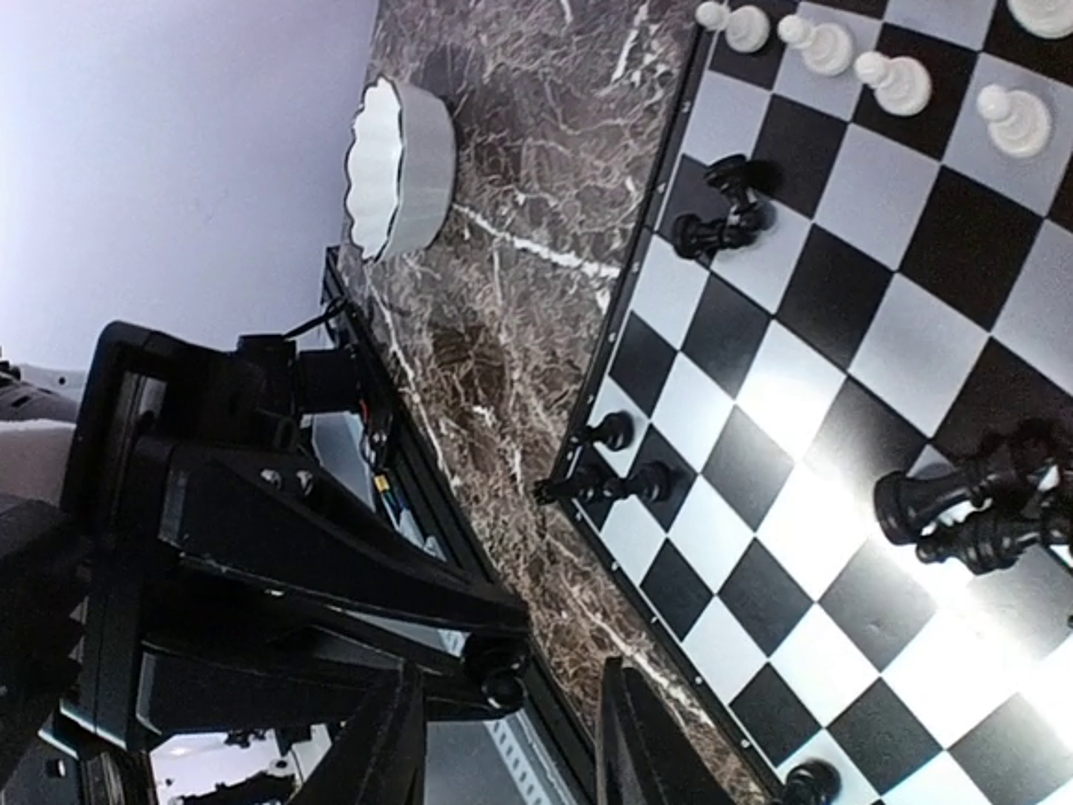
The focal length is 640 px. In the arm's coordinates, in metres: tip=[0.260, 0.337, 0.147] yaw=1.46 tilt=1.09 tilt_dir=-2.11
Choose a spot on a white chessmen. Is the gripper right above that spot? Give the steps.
White chessmen: at (1016, 112)
Spot straight below the gripper: (884, 542)
Error right in the picture ≈ 0.043 m
Error up in the picture ≈ 0.106 m
Picture right, in the arm's axes = (cos(yaw), sin(yaw)) = (cos(1.46), sin(1.46)) = (0.111, 0.994)
Picture up, in the arm's axes = (-sin(yaw), cos(yaw)) = (-0.994, 0.111)
Move = error right × picture right + error up × picture up = 0.043 × (0.111, 0.994) + 0.106 × (-0.994, 0.111) = (-0.101, 0.055) m
Target = tip + move = (0.260, 0.337) + (-0.101, 0.055) = (0.159, 0.392) m
Length of the move = √((-0.101)² + 0.055²) = 0.115 m
Lined up (within 0.02 m)? 0.115 ≥ 0.02, so no
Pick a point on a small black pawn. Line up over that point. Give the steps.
Small black pawn: at (614, 432)
Spot straight below the gripper: (884, 542)
Error right in the picture ≈ -0.120 m
Error up in the picture ≈ 0.017 m
Picture right, in the arm's axes = (cos(yaw), sin(yaw)) = (cos(1.46), sin(1.46)) = (0.111, 0.994)
Picture up, in the arm's axes = (-sin(yaw), cos(yaw)) = (-0.994, 0.111)
Move = error right × picture right + error up × picture up = -0.120 × (0.111, 0.994) + 0.017 × (-0.994, 0.111) = (-0.030, -0.117) m
Target = tip + move = (0.260, 0.337) + (-0.030, -0.117) = (0.230, 0.220) m
Length of the move = √((-0.030)² + (-0.117)²) = 0.121 m
Lined up already (within 0.02 m)? 0.121 ≥ 0.02, so no
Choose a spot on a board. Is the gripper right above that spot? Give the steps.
Board: at (925, 302)
Spot straight below the gripper: (884, 542)
Error right in the picture ≈ 0.009 m
Error up in the picture ≈ 0.065 m
Picture right, in the arm's axes = (cos(yaw), sin(yaw)) = (cos(1.46), sin(1.46)) = (0.111, 0.994)
Picture up, in the arm's axes = (-sin(yaw), cos(yaw)) = (-0.994, 0.111)
Move = error right × picture right + error up × picture up = 0.009 × (0.111, 0.994) + 0.065 × (-0.994, 0.111) = (-0.064, 0.016) m
Target = tip + move = (0.260, 0.337) + (-0.064, 0.016) = (0.196, 0.353) m
Length of the move = √((-0.064)² + 0.016²) = 0.066 m
Lined up (within 0.02 m)? 0.066 ≥ 0.02, so no
